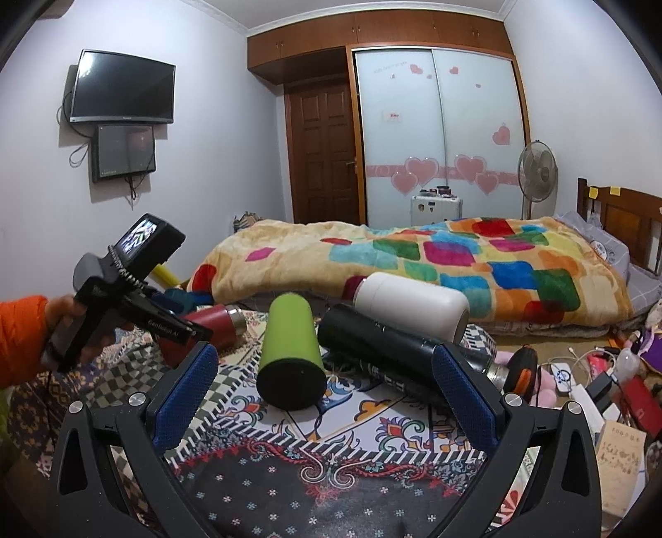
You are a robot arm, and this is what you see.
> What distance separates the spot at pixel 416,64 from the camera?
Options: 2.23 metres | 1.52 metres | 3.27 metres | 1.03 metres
1.52 metres
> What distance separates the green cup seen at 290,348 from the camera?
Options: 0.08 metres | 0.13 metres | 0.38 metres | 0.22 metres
0.22 metres
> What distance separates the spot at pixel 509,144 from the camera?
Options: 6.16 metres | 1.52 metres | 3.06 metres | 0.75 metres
1.52 metres
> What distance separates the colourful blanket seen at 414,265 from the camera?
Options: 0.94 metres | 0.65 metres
0.65 metres
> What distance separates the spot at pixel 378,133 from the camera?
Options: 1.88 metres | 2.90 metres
1.88 metres
